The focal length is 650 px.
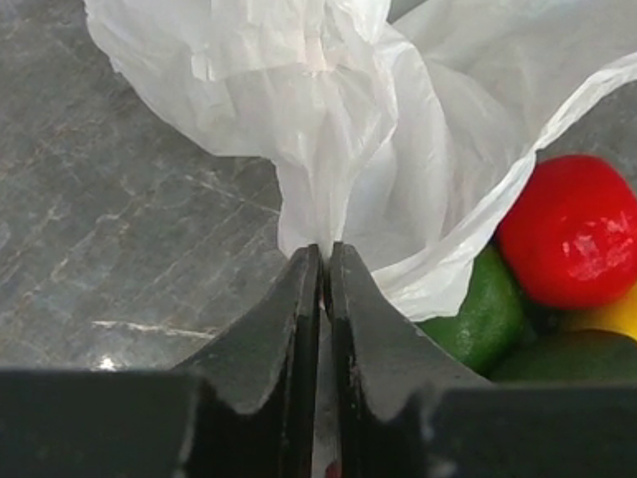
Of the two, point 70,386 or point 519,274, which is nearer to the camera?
point 70,386

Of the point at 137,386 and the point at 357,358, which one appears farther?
the point at 357,358

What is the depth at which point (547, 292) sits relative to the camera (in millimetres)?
324

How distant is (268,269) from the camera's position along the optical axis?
0.372 meters

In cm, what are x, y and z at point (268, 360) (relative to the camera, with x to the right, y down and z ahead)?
(-0.6, 1.6, 8.6)

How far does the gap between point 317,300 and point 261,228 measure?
10.02 inches

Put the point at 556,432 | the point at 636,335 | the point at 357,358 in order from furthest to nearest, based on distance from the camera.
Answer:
the point at 636,335
the point at 357,358
the point at 556,432

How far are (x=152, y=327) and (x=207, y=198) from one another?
76 millimetres

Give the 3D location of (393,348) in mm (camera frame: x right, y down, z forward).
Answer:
(10, 15, 90)

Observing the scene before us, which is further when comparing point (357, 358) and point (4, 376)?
point (357, 358)

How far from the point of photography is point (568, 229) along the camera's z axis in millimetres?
313

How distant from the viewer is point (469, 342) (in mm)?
315

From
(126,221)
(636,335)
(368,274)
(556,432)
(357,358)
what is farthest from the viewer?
(126,221)

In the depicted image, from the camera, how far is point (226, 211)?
36.9cm

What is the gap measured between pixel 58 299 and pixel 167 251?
6.2 cm

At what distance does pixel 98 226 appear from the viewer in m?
0.356

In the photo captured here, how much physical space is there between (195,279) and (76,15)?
164 millimetres

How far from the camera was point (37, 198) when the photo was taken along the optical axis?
0.350 metres

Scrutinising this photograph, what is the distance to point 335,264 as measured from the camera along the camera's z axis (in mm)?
135

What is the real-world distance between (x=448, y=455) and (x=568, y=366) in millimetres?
283

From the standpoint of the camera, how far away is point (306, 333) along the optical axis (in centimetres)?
10.2

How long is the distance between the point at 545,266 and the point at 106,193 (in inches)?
9.25

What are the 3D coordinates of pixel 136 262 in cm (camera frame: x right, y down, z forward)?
(-10.0, 1.3, 35.9)
